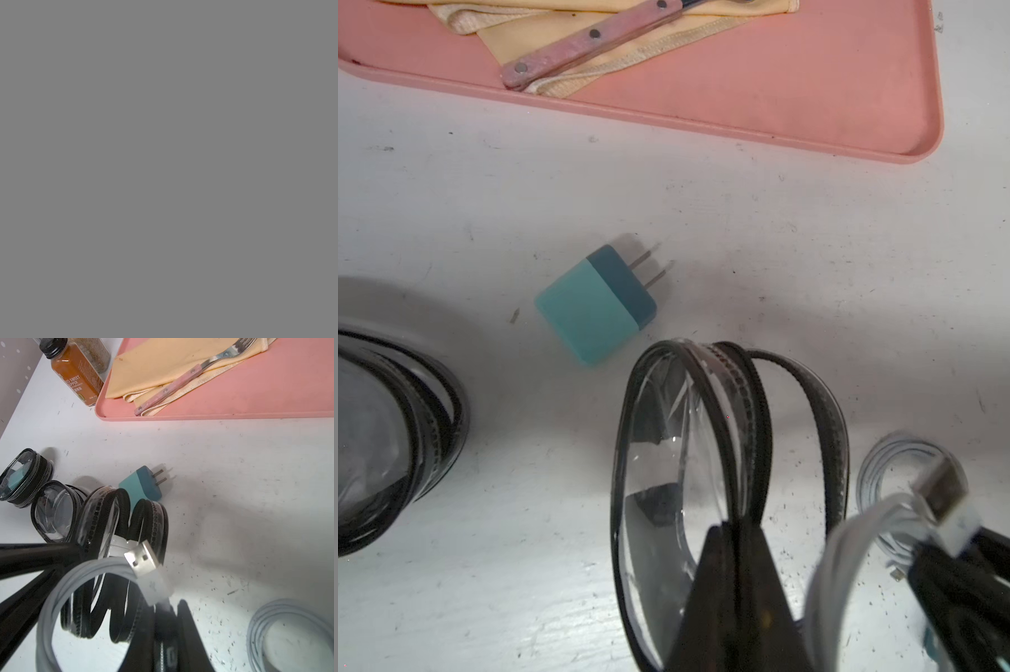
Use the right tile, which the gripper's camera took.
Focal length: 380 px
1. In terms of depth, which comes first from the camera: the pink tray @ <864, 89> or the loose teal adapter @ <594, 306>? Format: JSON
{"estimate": "loose teal adapter"}
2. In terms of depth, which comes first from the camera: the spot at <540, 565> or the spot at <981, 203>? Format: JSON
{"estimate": "spot at <540, 565>"}
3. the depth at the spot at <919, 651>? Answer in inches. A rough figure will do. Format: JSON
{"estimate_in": 8}
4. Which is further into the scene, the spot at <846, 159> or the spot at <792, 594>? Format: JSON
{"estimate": "spot at <846, 159>"}
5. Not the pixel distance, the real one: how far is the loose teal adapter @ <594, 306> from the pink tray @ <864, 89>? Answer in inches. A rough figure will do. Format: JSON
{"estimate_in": 9}
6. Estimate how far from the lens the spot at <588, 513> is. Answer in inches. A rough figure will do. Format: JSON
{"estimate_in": 8}
